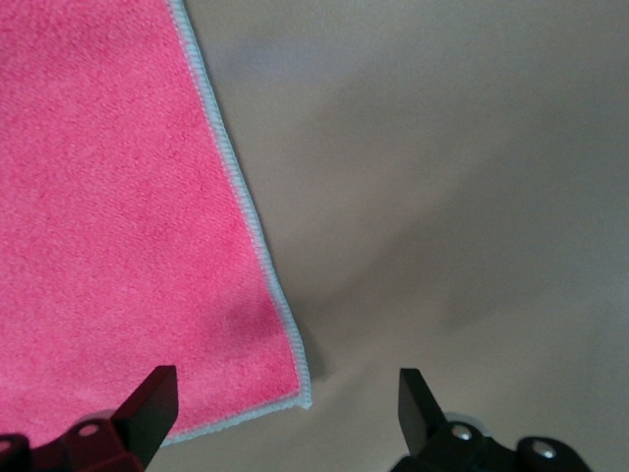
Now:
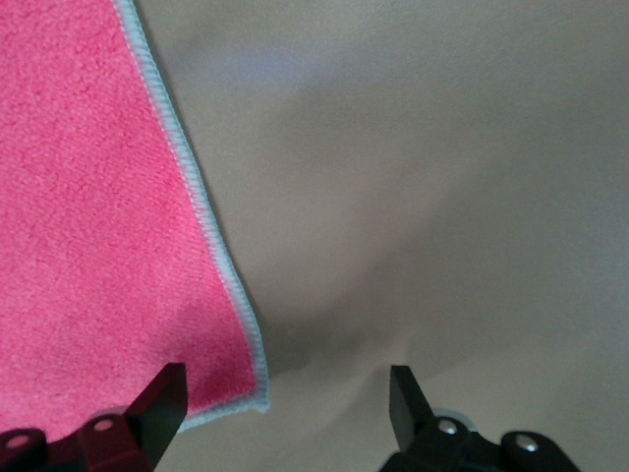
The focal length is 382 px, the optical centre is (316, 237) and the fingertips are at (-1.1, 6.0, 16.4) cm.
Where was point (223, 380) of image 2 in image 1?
[271, 381]
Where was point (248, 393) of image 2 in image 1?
[293, 393]
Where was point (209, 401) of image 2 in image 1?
[260, 399]
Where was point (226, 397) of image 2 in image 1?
[275, 396]
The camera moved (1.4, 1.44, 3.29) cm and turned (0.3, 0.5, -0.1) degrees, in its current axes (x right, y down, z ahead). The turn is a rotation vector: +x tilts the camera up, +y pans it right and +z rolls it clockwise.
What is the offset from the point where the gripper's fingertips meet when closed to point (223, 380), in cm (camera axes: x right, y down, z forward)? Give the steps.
In image 1: (271, 381)
Lens distortion: small
Without the rotation = (271, 381) rotated by (-0.3, -0.5, 0.1) degrees = (267, 383)
Shift in x = 267 - 223 = 44 px
Pixels from centre = 267 - 316 = -49 px
Depth = (focal length * move right - pixels from centre * move ahead) / shift = (382 * 1.4 - (-49) * 3.29) / 44 = (534.8 - (-161.21)) / 44 = 696.01 / 44 = 15.8 cm
Right of the camera = (x - centre x) * depth / focal length = (223 - 316) * 15.8 / 382 = -3.8 cm
Down from the camera = (y - centre y) * depth / focal length = (380 - 237) * 15.8 / 382 = 5.9 cm
From the fingertips = (right, down, depth) - fingertips = (-3.8, 5.9, 15.8) - (-1.1, 6.0, 16.4) = (-2.7, -0.1, -0.6) cm
Between the fingers? maybe
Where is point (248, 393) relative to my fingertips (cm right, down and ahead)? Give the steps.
In image 1: (293, 393)
Lens distortion: small
Without the rotation = (293, 393) rotated by (-0.3, -0.5, 0.1) degrees = (289, 395)
Shift in x = 289 - 248 = 41 px
Pixels from centre = 289 - 316 = -27 px
Depth = (focal length * move right - pixels from centre * move ahead) / shift = (382 * 1.4 - (-27) * 3.29) / 41 = (534.8 - (-88.83)) / 41 = 623.63 / 41 = 15.2 cm
Right of the camera = (x - centre x) * depth / focal length = (248 - 316) * 15.2 / 382 = -2.7 cm
Down from the camera = (y - centre y) * depth / focal length = (393 - 237) * 15.2 / 382 = 6.2 cm
From the fingertips = (right, down, depth) - fingertips = (-2.7, 6.2, 15.2) - (-1.1, 6.0, 16.4) = (-1.6, 0.2, -1.2) cm
Between the fingers? yes
